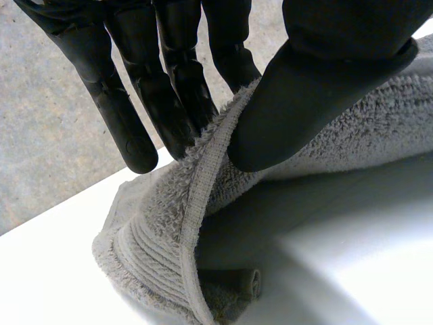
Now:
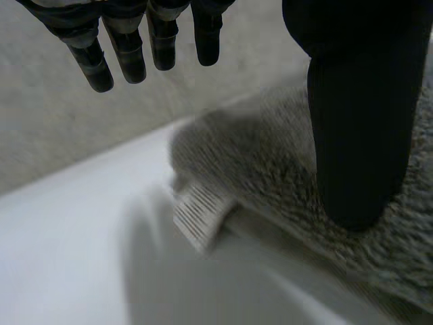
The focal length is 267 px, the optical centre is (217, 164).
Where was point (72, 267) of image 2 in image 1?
[32, 166]
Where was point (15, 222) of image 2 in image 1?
out of view
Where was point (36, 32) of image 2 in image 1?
out of view
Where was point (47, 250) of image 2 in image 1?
[5, 150]
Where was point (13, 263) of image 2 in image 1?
out of view
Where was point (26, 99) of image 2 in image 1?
out of view
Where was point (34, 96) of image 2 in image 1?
out of view
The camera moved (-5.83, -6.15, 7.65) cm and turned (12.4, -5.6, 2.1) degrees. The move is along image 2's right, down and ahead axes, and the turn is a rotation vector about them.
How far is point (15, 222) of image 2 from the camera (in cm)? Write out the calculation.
Same point in image 1: out of view, so can't triangulate
Estimated depth ~ 51.8 cm
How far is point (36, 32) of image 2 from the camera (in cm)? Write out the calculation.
Same point in image 1: out of view, so can't triangulate
Estimated depth ~ 53.6 cm
